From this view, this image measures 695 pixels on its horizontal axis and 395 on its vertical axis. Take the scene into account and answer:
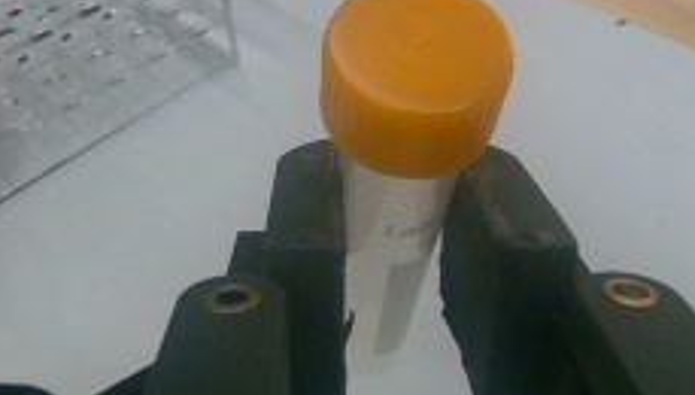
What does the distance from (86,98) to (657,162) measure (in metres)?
0.265

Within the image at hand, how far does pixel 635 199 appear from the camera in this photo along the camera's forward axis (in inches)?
11.34

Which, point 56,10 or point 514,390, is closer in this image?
point 514,390

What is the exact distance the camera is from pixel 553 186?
0.965 ft

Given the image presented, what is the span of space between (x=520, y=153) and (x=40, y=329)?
0.218 m

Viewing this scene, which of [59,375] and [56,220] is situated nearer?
[59,375]

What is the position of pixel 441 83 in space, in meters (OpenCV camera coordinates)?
(0.009, -0.011, 0.062)

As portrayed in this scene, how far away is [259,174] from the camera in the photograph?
0.996 feet

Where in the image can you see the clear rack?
[80, 7]

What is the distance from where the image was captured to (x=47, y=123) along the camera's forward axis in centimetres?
29.5

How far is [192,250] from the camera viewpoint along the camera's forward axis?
276mm

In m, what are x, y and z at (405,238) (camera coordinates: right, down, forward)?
(0.007, 0.005, 0.083)

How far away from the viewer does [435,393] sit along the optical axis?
0.233 meters

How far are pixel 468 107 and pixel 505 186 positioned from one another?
0.066 feet

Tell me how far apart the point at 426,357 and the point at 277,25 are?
218mm

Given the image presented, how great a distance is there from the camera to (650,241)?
10.76 inches

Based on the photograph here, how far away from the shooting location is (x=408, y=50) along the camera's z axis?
6.4cm

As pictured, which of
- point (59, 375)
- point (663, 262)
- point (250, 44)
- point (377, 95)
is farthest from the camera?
point (250, 44)
